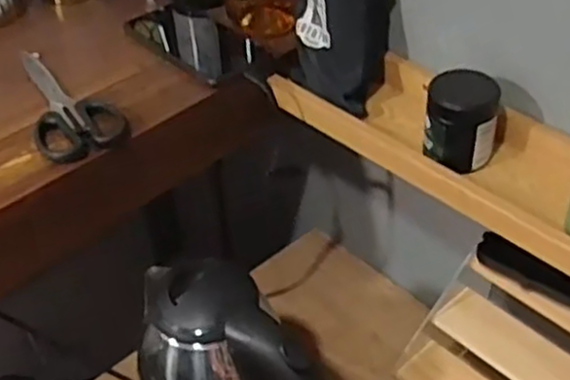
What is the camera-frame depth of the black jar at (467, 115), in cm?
58.7
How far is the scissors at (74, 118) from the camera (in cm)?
64.0
